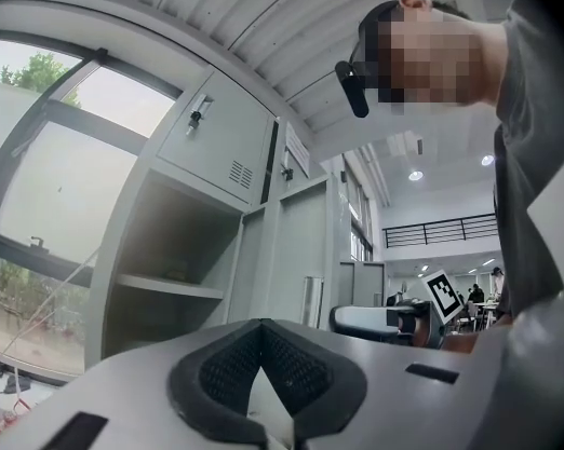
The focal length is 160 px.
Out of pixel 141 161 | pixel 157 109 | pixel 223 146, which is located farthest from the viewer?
pixel 157 109

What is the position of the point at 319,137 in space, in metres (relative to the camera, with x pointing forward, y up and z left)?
(1.765, 0.989, -0.437)

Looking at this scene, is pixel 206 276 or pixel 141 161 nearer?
pixel 141 161

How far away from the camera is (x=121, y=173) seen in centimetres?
66.7

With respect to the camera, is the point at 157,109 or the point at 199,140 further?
the point at 157,109

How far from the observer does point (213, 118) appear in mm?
389

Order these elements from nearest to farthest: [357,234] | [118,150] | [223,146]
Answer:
[223,146] → [118,150] → [357,234]

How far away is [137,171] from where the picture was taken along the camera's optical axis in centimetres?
23.2

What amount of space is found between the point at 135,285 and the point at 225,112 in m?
0.505

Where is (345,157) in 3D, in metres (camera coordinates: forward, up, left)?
(4.245, 1.833, -1.723)

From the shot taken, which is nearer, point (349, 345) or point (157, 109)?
point (349, 345)

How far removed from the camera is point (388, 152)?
13.903 ft

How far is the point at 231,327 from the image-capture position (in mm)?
86

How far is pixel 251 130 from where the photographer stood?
500 mm

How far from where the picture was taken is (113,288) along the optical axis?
0.580ft

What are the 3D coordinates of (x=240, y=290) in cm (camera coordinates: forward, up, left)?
(35.4, -15.4, 9.5)

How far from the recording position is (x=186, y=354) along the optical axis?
5.3 centimetres

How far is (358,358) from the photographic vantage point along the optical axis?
0.058 m

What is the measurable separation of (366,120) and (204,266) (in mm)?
1880

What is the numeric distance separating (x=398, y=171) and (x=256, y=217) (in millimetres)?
5915

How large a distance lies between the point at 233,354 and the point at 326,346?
1.90 inches

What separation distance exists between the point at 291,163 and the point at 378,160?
5.165m

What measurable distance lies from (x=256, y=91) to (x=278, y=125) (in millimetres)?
974
